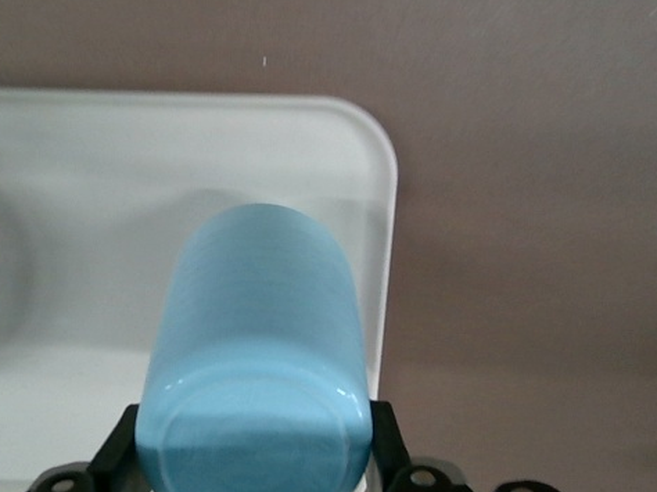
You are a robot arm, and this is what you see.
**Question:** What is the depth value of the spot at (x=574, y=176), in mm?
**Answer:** Maybe 250 mm.

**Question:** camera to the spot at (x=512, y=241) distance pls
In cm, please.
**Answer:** 25.8 cm or so.

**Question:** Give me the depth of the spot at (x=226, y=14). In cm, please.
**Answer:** The spot at (x=226, y=14) sits about 21.2 cm away.

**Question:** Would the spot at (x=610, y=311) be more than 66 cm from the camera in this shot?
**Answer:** nope

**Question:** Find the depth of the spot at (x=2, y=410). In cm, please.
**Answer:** Looks like 26.1 cm.

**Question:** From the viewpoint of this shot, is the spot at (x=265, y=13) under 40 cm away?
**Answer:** yep

